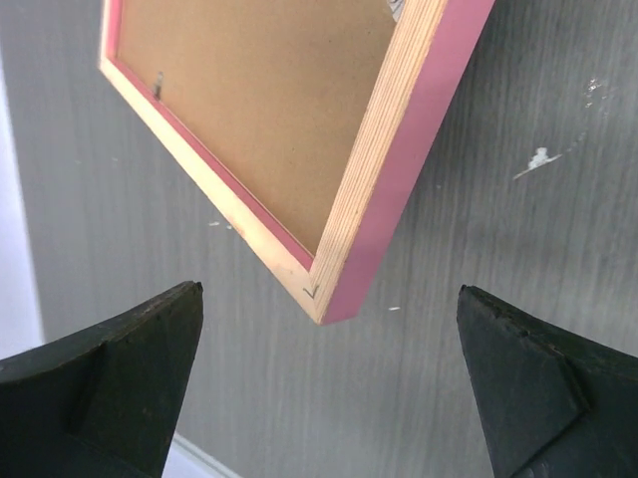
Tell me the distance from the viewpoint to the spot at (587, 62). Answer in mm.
I'd estimate 184 mm.
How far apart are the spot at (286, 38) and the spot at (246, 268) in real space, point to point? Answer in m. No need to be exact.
roughly 0.19 m
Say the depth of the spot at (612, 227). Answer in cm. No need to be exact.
About 19 cm.
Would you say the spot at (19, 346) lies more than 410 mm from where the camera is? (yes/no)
Yes.
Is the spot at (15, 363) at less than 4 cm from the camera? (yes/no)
No.
